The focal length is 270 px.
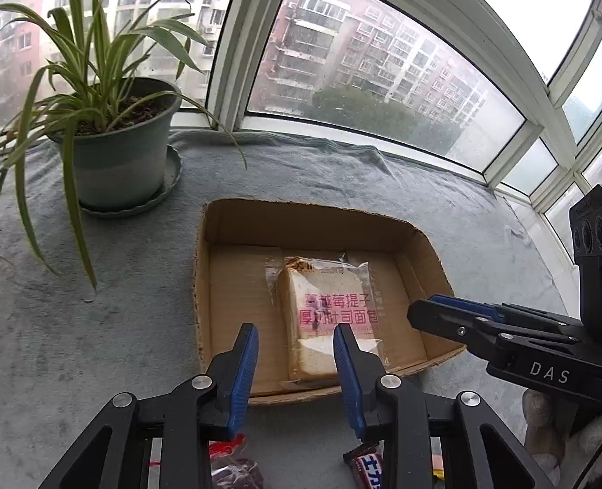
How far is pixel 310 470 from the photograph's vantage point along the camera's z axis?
17.0 cm

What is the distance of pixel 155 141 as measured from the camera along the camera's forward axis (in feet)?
0.74

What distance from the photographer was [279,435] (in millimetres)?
184

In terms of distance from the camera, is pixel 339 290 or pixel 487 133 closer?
pixel 339 290

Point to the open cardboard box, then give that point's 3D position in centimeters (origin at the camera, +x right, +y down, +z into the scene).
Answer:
(230, 215), at (-6.6, -2.8, 24.8)

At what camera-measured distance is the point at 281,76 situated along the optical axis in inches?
15.64

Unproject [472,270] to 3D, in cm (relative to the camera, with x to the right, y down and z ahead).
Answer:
(31.9, 4.4, 42.8)

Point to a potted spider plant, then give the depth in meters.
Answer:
(118, 154), 0.194 meters

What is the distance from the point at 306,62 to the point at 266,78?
0.07 metres

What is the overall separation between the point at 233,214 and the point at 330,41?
13.91 inches

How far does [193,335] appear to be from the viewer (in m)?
0.21

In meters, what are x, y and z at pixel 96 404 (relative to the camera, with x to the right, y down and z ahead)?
(-0.166, 0.127, 0.142)

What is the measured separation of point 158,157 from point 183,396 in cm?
26.0

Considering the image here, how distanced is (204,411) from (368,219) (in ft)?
0.89

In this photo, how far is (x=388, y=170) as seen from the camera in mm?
521

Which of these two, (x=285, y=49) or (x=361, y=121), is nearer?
(x=285, y=49)

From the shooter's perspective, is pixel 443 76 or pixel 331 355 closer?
pixel 331 355

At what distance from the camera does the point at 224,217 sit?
0.25 metres

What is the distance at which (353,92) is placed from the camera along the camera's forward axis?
1.512 ft
